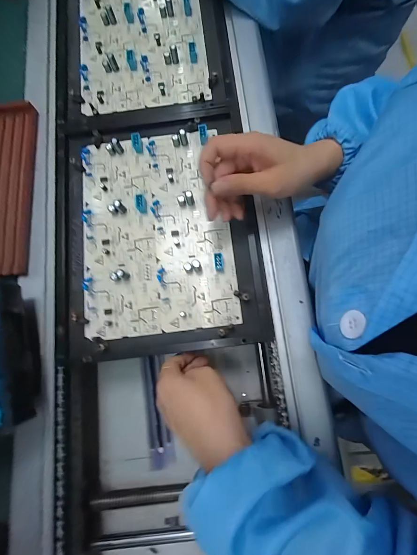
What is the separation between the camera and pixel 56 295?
13.27 inches

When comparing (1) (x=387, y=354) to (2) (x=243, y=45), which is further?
(2) (x=243, y=45)

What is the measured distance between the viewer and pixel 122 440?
40.3cm

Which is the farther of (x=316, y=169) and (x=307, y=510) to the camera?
(x=316, y=169)

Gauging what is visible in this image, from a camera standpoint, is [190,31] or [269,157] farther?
[190,31]

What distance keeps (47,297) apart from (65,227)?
0.093 meters

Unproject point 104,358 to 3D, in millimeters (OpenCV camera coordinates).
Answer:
(-120, 94, 312)

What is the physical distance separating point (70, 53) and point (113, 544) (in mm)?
672

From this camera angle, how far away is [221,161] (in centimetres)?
27.2

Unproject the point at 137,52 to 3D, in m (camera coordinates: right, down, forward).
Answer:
(-0.104, -0.332, 0.401)

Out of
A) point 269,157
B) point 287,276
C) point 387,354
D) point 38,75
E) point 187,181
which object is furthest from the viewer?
point 38,75

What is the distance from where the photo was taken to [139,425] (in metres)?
0.410

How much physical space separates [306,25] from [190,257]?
40.3cm

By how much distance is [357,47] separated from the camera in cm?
53.5

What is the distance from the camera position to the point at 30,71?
41.0 centimetres

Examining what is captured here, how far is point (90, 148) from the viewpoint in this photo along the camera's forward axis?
0.375 m

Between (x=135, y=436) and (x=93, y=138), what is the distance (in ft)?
1.411

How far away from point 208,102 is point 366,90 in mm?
199

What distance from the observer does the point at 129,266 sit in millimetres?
342

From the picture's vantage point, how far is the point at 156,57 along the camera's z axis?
39.9cm

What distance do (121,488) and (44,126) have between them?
1.676 feet

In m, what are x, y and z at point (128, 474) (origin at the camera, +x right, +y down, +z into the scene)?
(-0.114, 0.279, 0.383)

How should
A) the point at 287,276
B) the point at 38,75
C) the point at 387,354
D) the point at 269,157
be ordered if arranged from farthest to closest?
the point at 38,75 → the point at 287,276 → the point at 269,157 → the point at 387,354
